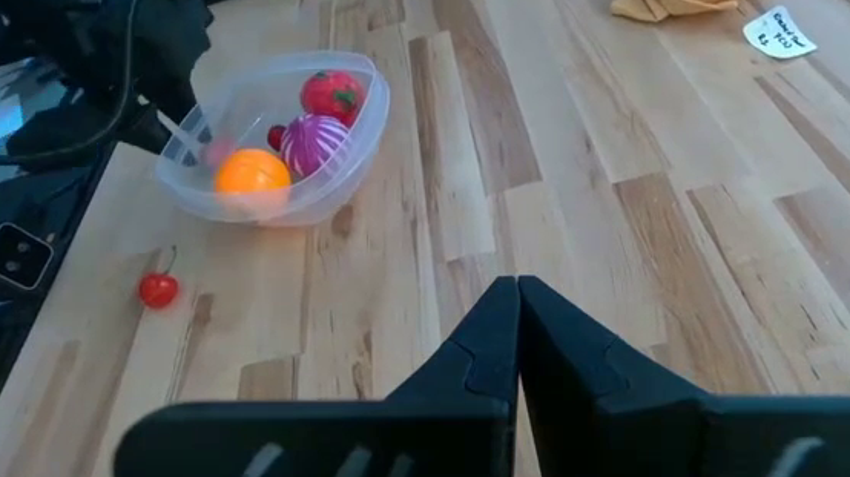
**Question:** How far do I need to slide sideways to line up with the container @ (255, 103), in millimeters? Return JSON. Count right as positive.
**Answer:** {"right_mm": -202}

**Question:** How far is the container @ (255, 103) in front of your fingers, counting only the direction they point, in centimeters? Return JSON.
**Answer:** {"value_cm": 34.4}

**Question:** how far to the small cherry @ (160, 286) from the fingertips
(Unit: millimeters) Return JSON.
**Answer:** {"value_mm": 342}

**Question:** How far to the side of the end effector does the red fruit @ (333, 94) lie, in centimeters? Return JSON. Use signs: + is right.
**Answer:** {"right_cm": -12.4}

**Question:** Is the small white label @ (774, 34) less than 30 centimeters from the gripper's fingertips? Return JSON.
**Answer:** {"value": false}

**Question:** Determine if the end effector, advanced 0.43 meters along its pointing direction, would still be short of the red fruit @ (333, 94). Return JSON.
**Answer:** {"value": false}

